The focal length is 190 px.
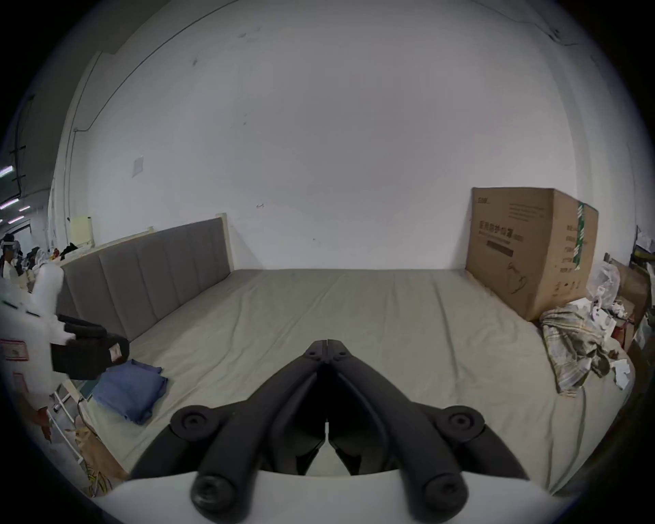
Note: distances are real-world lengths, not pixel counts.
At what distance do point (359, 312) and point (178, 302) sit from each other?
2.640ft

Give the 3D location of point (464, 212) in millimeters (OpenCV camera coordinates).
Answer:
(796, -292, 923)

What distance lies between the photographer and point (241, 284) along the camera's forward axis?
0.956m

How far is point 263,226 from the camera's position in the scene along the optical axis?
3.629ft

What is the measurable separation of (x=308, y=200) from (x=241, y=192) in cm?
42.6

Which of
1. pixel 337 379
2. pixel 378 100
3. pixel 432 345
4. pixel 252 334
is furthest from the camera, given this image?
pixel 378 100

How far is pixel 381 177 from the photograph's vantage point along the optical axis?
37.03 inches

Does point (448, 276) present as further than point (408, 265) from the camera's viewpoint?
No

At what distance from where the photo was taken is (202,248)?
35.41 inches

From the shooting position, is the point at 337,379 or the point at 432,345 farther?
the point at 432,345

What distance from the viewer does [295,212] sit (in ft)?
3.469

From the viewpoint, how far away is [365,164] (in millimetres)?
929

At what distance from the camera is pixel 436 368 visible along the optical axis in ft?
1.249

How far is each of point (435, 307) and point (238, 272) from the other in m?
1.086

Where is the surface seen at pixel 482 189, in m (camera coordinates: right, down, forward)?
(0.833, -0.392, 0.776)

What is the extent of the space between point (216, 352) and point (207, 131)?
1.323 metres

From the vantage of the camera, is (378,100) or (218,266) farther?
(218,266)

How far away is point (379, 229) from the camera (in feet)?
3.375

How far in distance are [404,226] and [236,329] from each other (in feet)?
3.101

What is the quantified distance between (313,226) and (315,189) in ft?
0.688

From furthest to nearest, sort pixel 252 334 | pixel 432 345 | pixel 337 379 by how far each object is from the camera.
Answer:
pixel 252 334, pixel 432 345, pixel 337 379

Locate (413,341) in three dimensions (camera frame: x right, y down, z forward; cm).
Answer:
(24.9, 22.7, 49.2)

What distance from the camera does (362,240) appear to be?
1062 mm
